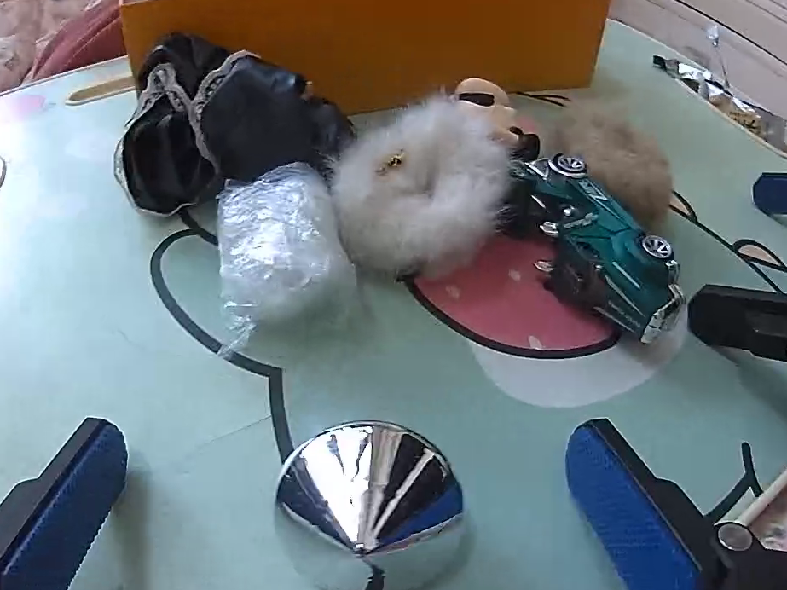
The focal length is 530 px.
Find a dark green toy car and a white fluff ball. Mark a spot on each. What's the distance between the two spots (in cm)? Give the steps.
Dark green toy car: pixel (618, 271), depth ≈ 12.1 cm
White fluff ball: pixel (419, 191), depth ≈ 13.7 cm
Difference across the image ≈ 5.4 cm
Depth difference = 13.7 − 12.1 = 1.6 cm
Straight-line distance = √(difference across the image² + depth difference²) = √(5.4² + 1.6²) = 5.6 cm
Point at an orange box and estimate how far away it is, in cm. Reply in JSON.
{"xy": [386, 17], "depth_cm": 19.3}
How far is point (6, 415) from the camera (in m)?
0.116
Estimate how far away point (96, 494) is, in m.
0.090
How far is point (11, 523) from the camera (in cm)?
6.6
